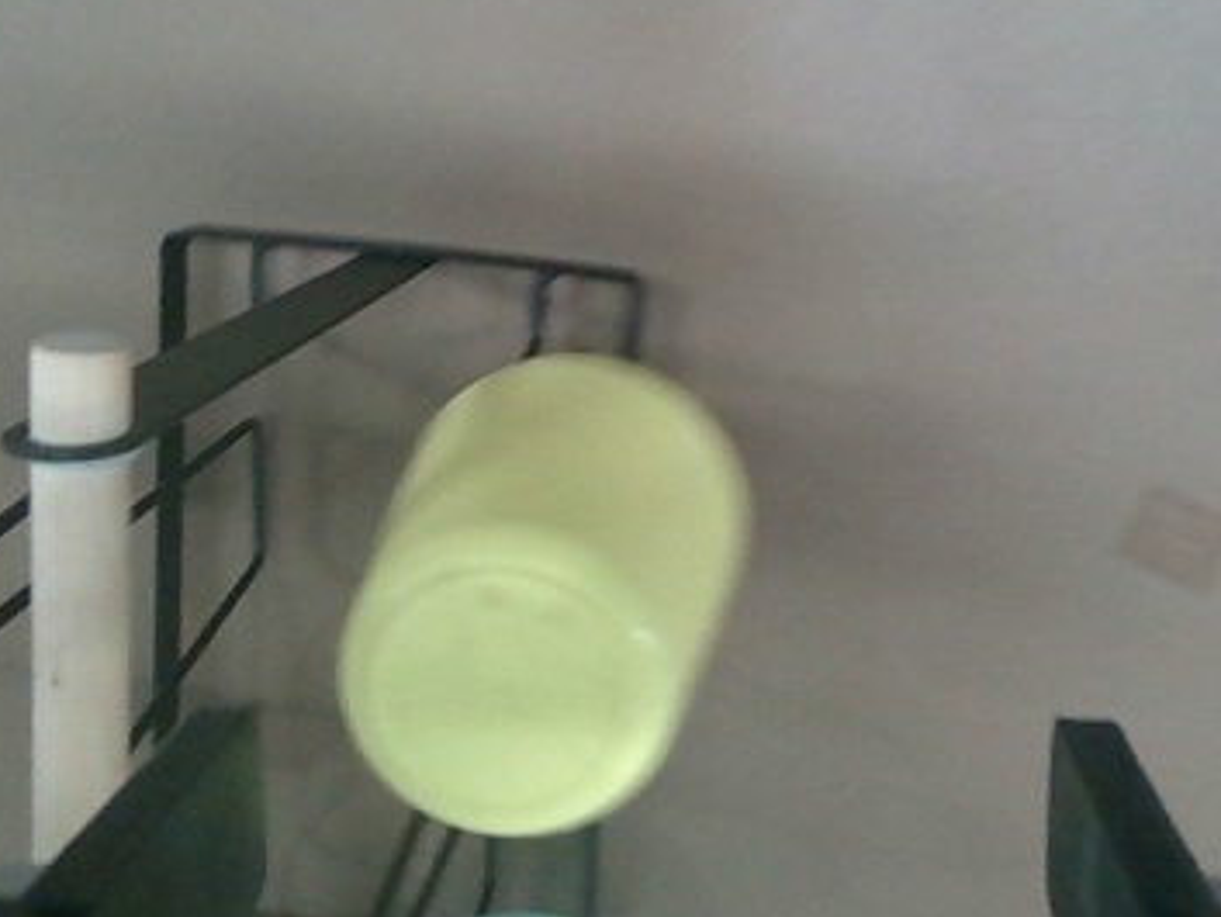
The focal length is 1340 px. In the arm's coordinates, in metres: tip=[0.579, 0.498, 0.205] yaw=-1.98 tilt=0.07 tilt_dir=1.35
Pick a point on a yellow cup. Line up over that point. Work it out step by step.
Yellow cup: at (530, 628)
Spot straight below the gripper: (764, 381)
Offset right in the picture ≈ -0.027 m
Offset up in the picture ≈ -0.003 m
Picture right, in the arm's axes = (cos(yaw), sin(yaw)) = (cos(-1.98), sin(-1.98)) = (-0.398, -0.917)
Picture up, in the arm's axes = (-sin(yaw), cos(yaw)) = (0.917, -0.398)
Move = offset right · picture right + offset up · picture up = -0.027 · (-0.398, -0.917) + (-0.003) · (0.917, -0.398) = (0.008, 0.026) m
Target = tip + move = (0.579, 0.498) + (0.008, 0.026) = (0.587, 0.524) m
Distance to move = √(0.008² + 0.026²) = 0.027 m
Lined up already (within 0.02 m)? 0.027 ≥ 0.02, so no
